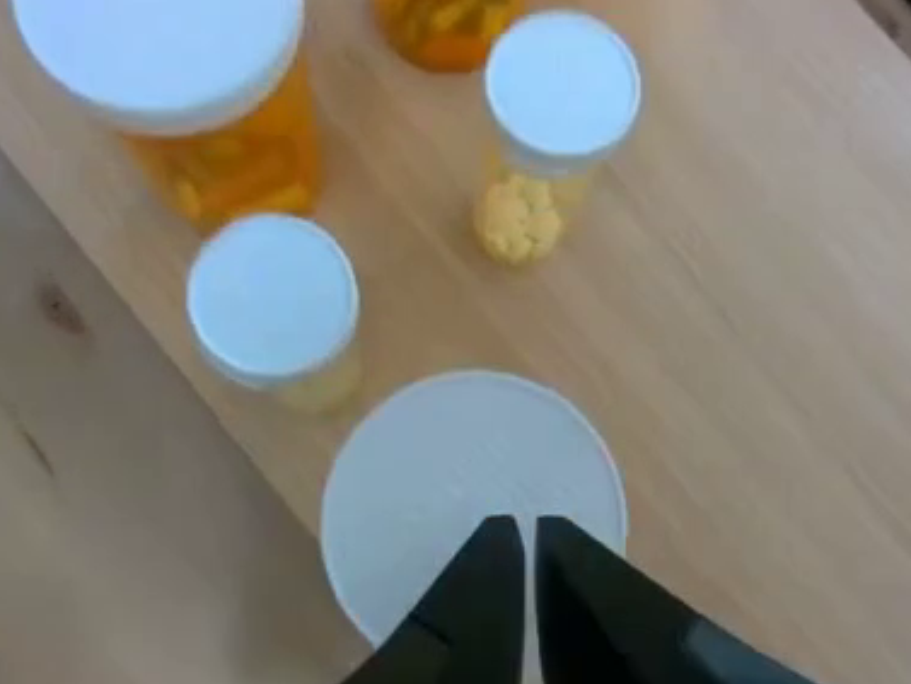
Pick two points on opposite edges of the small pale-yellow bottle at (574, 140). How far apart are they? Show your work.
True size ≈ 2.0 cm
Opposite edges: (498, 134), (620, 144)
Size in the image = √((620 − 498)² + (144 − 134)²) = 122 px
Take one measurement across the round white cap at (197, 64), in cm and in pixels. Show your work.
True size ≈ 3.8 cm
Opposite edges: (39, 64), (288, 64)
Size in the image = 288 − 39 = 249 px
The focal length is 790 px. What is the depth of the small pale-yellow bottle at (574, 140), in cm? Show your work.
Depth = focal length × true size ÷ size in the image = 790 × 2.0 ÷ 122 = 13.0 cm
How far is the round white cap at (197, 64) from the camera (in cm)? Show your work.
Depth = focal length × true size ÷ size in the image = 790 × 3.8 ÷ 249 = 12.1 cm
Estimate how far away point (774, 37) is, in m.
0.203
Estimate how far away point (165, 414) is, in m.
0.223
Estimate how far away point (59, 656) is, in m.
0.212
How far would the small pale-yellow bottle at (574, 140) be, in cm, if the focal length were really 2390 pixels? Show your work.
Depth = focal length × true size ÷ size in the image = 2390 × 2.0 ÷ 122 = 39.2 cm
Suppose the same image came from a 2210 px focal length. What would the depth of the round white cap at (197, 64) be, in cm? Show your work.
Depth = focal length × true size ÷ size in the image = 2210 × 3.8 ÷ 249 = 33.7 cm
